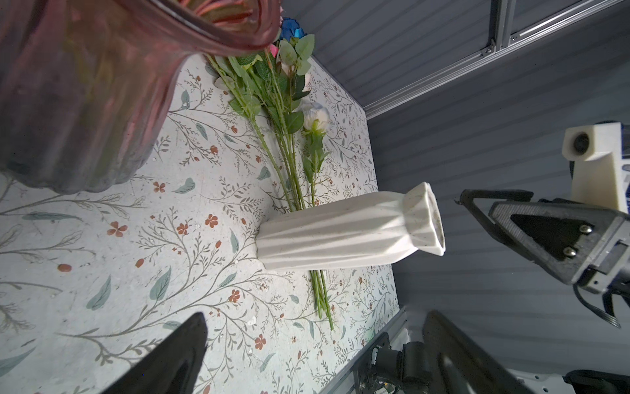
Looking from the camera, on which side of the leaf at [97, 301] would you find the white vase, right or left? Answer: right
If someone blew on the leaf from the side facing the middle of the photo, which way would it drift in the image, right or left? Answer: left
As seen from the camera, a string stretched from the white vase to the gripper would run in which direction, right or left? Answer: left
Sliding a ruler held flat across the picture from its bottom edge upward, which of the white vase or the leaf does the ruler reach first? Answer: the leaf
